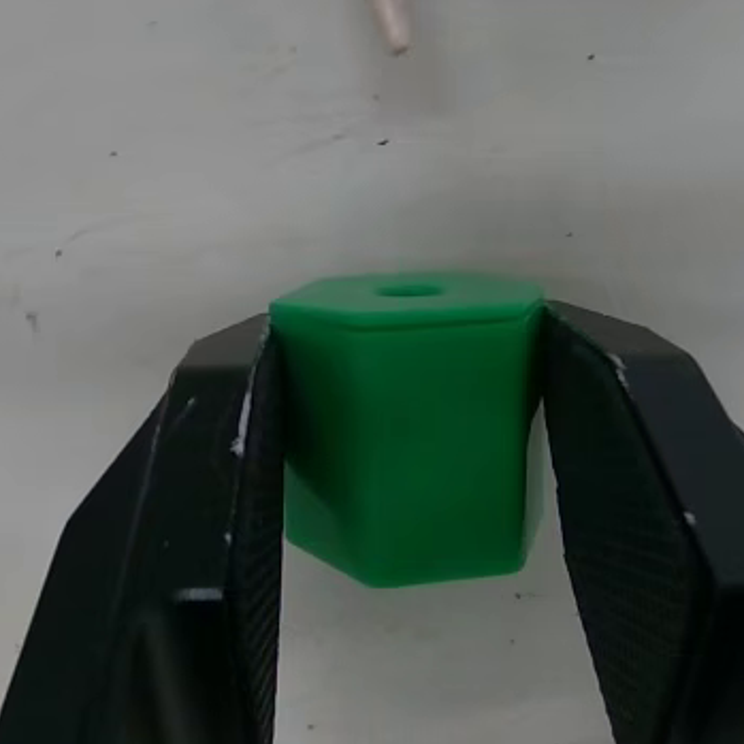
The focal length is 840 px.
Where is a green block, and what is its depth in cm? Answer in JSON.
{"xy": [412, 399], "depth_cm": 8.5}
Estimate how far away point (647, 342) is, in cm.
7.9
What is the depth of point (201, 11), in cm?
10.6
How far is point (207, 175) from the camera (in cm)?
10.8
